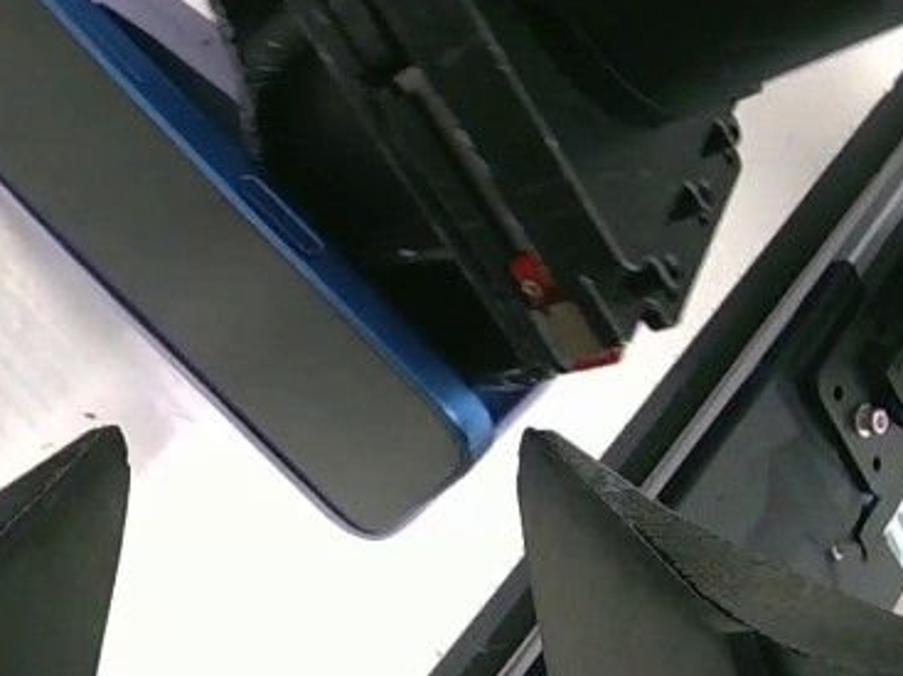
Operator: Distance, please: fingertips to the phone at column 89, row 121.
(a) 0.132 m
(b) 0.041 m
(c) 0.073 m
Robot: (c)
